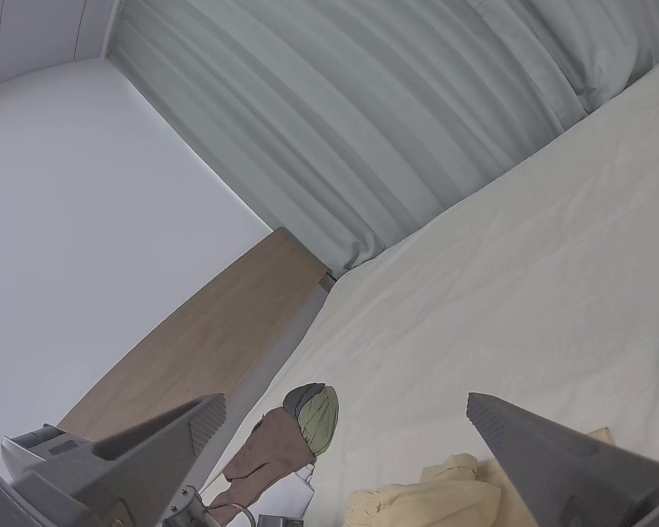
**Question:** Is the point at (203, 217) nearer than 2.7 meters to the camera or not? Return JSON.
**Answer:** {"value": true}

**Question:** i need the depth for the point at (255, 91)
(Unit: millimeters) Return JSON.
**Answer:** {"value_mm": 1153}

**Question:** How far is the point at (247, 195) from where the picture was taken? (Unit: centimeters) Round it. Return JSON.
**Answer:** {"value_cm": 148}

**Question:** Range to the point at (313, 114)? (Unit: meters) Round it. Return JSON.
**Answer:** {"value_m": 1.10}

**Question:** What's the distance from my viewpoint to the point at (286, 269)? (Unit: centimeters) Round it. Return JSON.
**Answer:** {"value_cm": 141}

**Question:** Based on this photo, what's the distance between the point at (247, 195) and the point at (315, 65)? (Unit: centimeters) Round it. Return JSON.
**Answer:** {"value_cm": 79}

